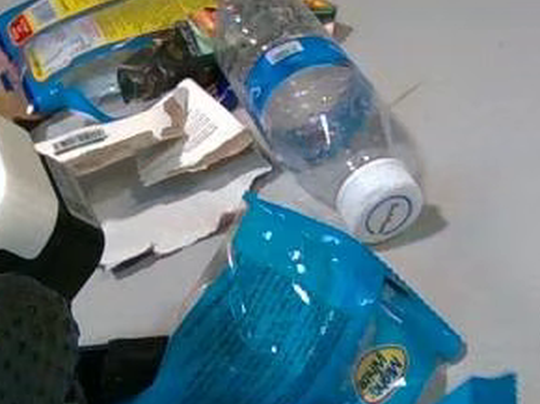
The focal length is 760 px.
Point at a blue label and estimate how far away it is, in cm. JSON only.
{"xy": [282, 60], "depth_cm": 31.5}
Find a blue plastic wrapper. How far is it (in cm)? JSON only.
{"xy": [302, 328], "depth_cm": 20.5}
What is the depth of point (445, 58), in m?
0.39
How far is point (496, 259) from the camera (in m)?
0.27
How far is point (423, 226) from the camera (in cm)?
28.8
